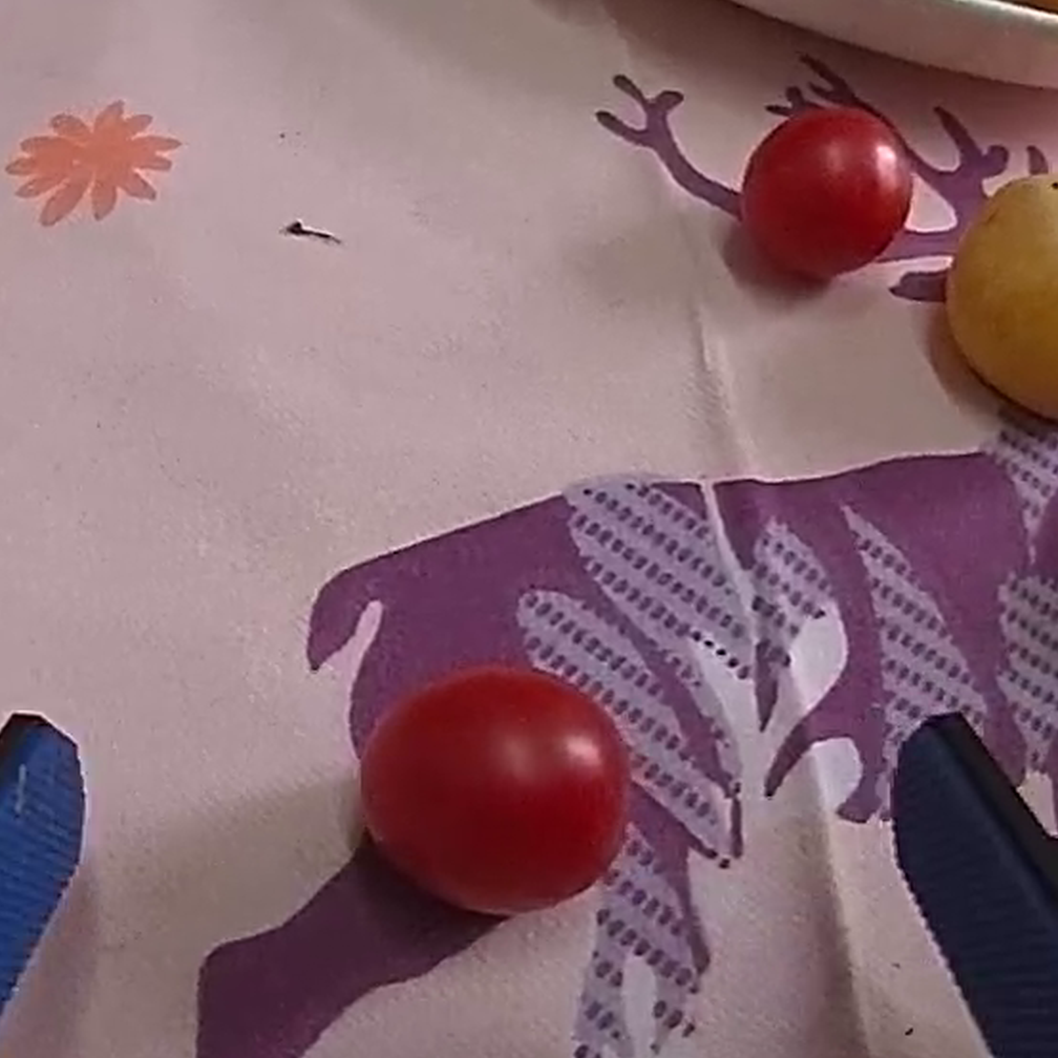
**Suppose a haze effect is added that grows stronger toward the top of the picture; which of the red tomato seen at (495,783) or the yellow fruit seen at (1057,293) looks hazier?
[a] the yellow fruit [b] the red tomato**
a

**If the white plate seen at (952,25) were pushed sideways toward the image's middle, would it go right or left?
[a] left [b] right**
a

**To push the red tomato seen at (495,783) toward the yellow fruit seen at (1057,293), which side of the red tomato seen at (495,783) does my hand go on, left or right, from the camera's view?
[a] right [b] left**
b

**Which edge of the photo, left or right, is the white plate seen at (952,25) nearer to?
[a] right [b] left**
a

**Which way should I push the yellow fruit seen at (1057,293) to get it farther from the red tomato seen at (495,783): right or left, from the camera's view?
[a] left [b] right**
b

